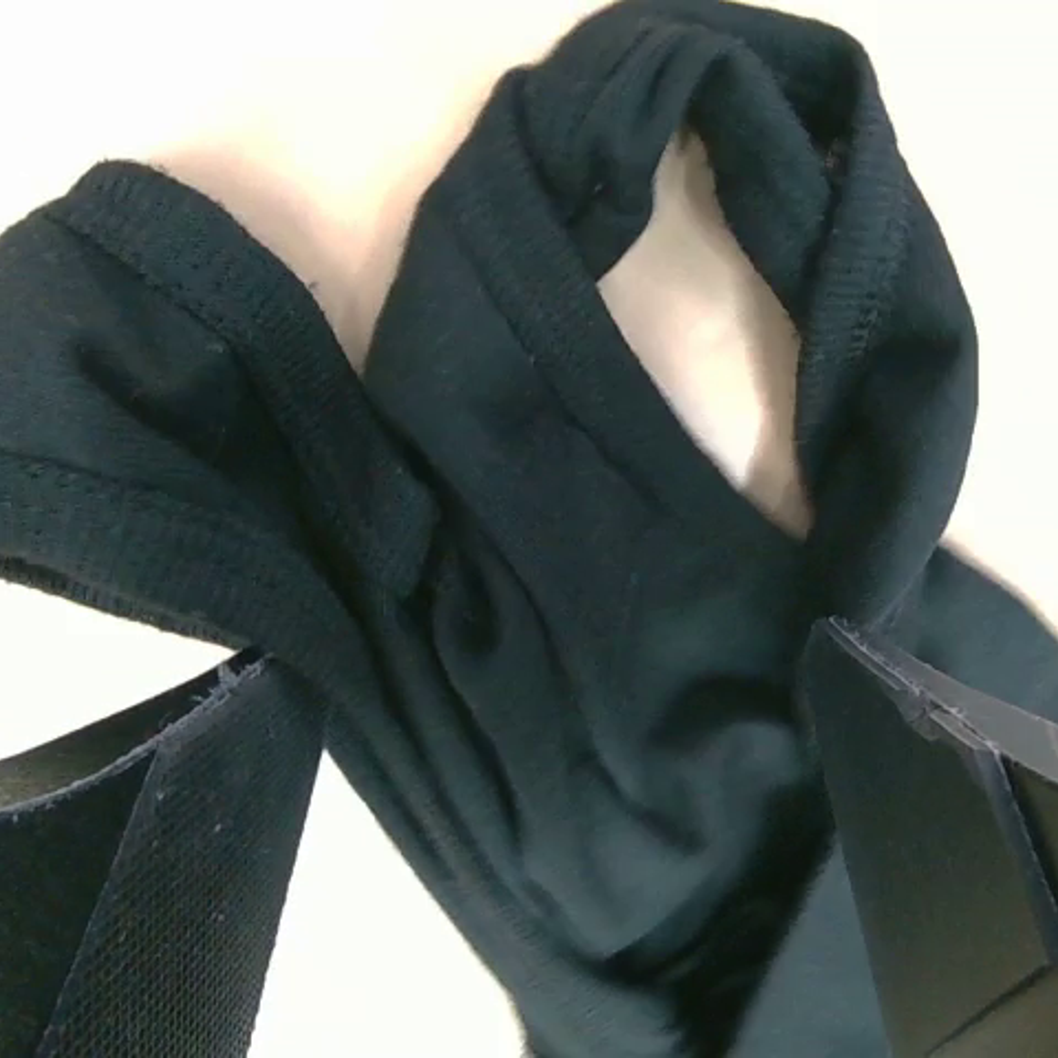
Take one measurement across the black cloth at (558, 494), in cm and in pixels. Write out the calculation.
Real span ≈ 14.4 cm
Endpoints: (344, 768), (875, 93)
Span in the image = √((875 − 344)² + (768 − 93)²) = 859 px
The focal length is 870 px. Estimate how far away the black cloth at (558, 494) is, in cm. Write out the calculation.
Distance = focal length × real span ÷ span in the image = 870 × 14.4 ÷ 859 = 14.6 cm
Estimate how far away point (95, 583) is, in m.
0.118
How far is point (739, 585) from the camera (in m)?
0.162
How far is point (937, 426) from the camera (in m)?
0.151
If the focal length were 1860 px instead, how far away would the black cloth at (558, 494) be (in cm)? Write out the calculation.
Distance = focal length × real span ÷ span in the image = 1860 × 14.4 ÷ 859 = 31.2 cm
